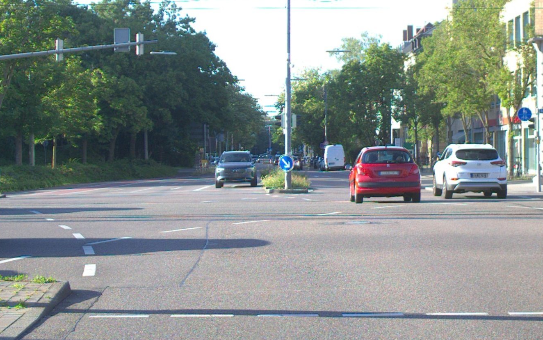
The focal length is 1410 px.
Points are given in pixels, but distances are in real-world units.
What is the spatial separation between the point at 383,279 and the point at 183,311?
129 inches

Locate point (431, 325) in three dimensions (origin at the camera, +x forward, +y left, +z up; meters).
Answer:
(11.29, -1.29, -1.24)

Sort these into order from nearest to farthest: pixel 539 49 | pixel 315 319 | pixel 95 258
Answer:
pixel 315 319, pixel 95 258, pixel 539 49

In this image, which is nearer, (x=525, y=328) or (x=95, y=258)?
(x=525, y=328)

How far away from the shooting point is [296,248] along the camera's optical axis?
61.5ft

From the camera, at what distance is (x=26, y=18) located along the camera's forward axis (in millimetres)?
75815

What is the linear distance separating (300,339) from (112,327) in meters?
1.71

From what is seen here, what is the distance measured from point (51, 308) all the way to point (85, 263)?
4.82 meters

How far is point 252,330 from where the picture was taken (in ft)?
36.0

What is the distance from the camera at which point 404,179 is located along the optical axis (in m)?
34.7

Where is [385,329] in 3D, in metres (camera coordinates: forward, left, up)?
(10.96, -0.89, -1.24)

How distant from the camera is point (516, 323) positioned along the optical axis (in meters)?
11.3

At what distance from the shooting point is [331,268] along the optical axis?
52.0ft

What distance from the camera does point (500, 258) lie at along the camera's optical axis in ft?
55.4

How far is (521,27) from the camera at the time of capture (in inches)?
3080

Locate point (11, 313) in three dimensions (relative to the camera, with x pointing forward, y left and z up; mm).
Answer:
(11947, 2199, -1203)

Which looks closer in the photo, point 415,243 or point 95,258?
point 95,258

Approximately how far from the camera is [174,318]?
11.8 meters

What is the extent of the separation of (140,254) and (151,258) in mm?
636

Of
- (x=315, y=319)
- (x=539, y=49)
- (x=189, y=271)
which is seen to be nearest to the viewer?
(x=315, y=319)

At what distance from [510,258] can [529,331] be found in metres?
6.10

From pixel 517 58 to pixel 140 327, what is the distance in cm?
6671

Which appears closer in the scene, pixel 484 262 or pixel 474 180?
pixel 484 262
